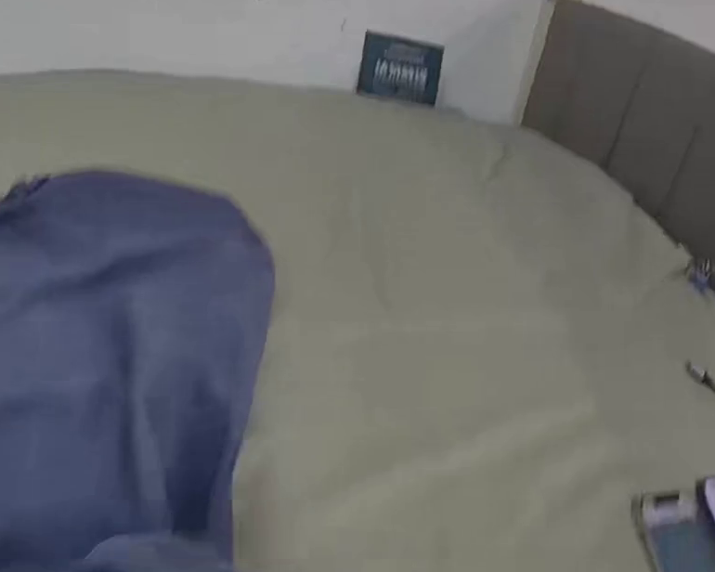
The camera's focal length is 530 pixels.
Input: Check which of pixel column 465, row 178 and pixel column 261, row 529 is farther from the camera.
Output: pixel column 465, row 178
Input: Please tell me the depth of pixel column 574, row 122 as seen from the camera. (Unit: mm)
Output: 942
Input: Is pixel column 39, row 233 in excess of 260 millimetres from the lens? (yes/no)
Output: yes
Input: What is the distance between the camera and pixel column 428, row 135, in mm?
Output: 835
Input: Please tell me the depth of pixel column 387, row 344 as seen from the camera. (Unit: mm)
Output: 377
Input: Could you tell me how far apart pixel column 332, row 319 and pixel column 574, row 122 really are, in mm?
Output: 783
Input: Pixel column 465, row 178 to pixel column 261, row 529, how far, in mm?
Output: 554
Input: From this vantage point, how far off is pixel column 332, row 319, in mm?
Output: 382
